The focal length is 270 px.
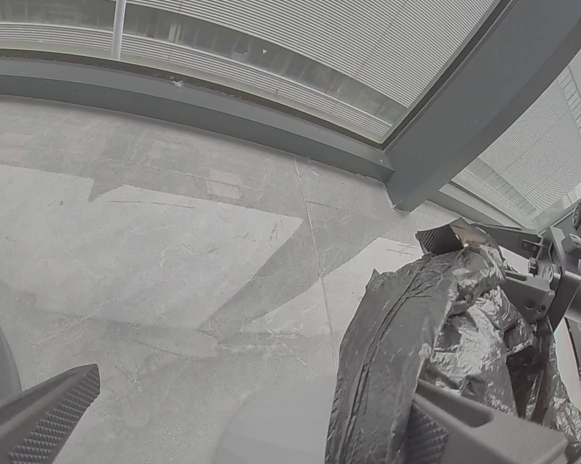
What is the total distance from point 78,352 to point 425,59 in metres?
0.749

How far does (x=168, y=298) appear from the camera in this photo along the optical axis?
273 millimetres

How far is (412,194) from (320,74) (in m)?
0.323

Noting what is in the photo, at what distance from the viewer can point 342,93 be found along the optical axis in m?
0.543

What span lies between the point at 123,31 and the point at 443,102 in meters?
0.636

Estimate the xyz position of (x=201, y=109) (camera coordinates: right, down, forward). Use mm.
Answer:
(-143, -210, 417)

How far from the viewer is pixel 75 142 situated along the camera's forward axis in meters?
0.301

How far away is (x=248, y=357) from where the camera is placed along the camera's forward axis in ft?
0.948

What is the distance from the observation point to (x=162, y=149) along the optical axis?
1.238ft

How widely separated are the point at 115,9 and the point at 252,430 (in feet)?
2.048

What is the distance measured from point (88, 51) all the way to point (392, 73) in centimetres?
59.0

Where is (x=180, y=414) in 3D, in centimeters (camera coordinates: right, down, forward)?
(-9.9, 18.3, 22.0)

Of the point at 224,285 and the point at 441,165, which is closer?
the point at 224,285

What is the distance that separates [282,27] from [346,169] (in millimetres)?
319

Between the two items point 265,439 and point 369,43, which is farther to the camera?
point 369,43

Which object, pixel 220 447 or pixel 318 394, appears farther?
pixel 318 394

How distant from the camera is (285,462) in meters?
0.248

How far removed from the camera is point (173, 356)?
0.245 metres

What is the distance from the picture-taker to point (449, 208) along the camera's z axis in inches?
32.05

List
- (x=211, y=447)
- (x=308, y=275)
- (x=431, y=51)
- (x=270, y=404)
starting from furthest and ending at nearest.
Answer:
(x=431, y=51), (x=308, y=275), (x=270, y=404), (x=211, y=447)

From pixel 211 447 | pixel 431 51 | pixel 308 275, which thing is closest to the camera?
pixel 211 447

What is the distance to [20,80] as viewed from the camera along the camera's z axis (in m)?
0.260

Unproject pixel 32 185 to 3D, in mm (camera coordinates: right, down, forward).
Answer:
(-316, -61, 237)
